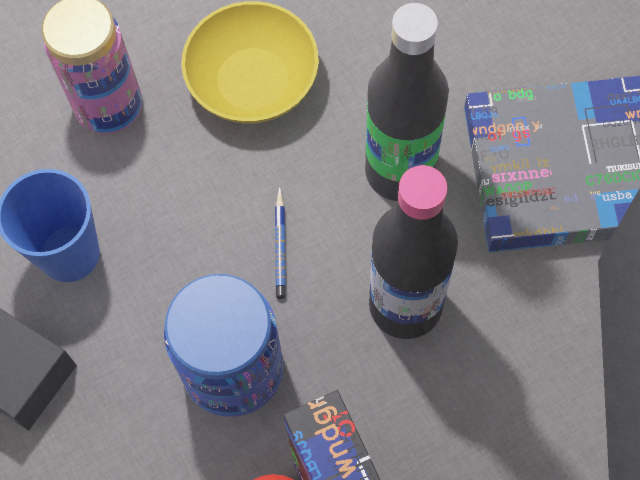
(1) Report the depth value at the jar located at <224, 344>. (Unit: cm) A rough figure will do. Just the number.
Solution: 82
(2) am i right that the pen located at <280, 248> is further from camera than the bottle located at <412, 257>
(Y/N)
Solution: Y
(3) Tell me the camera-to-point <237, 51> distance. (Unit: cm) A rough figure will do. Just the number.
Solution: 104
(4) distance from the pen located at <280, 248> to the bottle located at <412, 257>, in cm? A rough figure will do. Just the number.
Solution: 19
